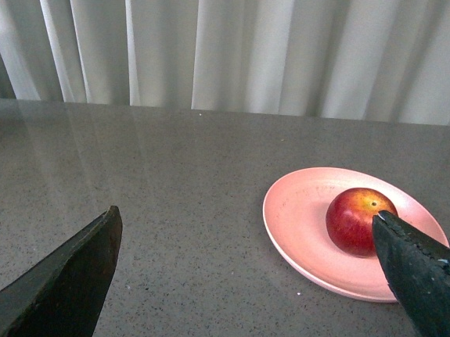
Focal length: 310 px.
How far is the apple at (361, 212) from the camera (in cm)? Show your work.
True size ≈ 8.1 cm
Endpoints: (341, 248), (375, 190)
Size in pixels = sqrt((375 - 341)^2 + (248 - 190)^2) = 67 px
Depth = focal length * true size / size in pixels = 310 * 8.1 / 67 = 37.5 cm
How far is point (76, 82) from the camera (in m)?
0.75
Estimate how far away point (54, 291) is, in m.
0.07
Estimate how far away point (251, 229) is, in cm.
42.1
